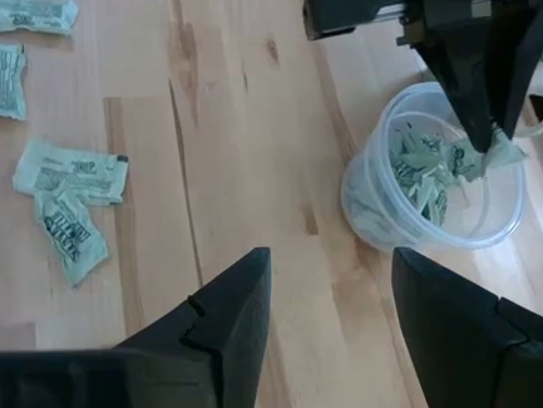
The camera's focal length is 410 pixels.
### i need the depth for the point at (231, 167)
Roughly is fine.
~29 centimetres

### Looking from the camera, how much further away is the point at (236, 6) than the point at (425, 360)? Roughly is fine.
~24 centimetres

### Which of these two is further from the camera: the point at (97, 163), the point at (309, 3)?
The point at (97, 163)

### Depth of the point at (143, 205) from the viewer? Roughly is fine.
~26 centimetres

